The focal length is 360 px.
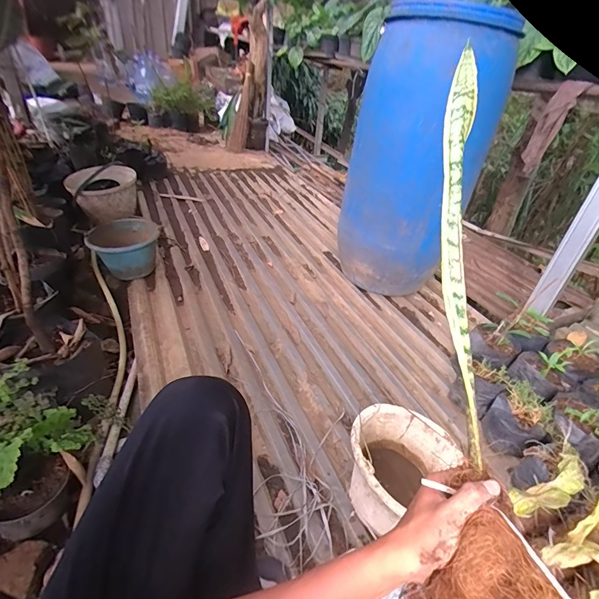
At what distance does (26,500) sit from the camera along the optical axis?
0.623 meters

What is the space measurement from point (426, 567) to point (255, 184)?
2.219 m

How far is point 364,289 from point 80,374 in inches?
39.47

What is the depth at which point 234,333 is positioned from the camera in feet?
3.871

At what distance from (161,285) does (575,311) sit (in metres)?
1.726

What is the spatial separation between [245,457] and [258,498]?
0.383 meters

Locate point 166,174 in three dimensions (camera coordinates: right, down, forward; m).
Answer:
(-0.804, -0.758, 2.192)

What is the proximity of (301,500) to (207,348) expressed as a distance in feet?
1.712

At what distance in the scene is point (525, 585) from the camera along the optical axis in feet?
0.942

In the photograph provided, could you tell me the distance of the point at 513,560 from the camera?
0.296m

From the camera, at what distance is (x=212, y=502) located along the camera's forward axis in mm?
386

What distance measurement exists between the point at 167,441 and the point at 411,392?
842 mm

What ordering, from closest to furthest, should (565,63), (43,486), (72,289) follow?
(43,486)
(565,63)
(72,289)

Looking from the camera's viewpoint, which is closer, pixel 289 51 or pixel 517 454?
pixel 517 454

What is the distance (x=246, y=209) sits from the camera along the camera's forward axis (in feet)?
6.429

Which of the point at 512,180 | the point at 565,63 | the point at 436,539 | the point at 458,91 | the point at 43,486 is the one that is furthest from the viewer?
the point at 512,180

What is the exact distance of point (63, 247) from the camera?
4.708 feet

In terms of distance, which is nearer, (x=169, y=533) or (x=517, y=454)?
(x=169, y=533)

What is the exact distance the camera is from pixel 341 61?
2.081 m

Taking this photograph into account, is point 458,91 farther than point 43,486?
No

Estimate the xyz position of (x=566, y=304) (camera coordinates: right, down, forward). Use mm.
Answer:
(1169, 21, 1583)

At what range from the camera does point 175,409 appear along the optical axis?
16.01 inches

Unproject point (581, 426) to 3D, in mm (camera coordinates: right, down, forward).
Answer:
(667, 300, 855)
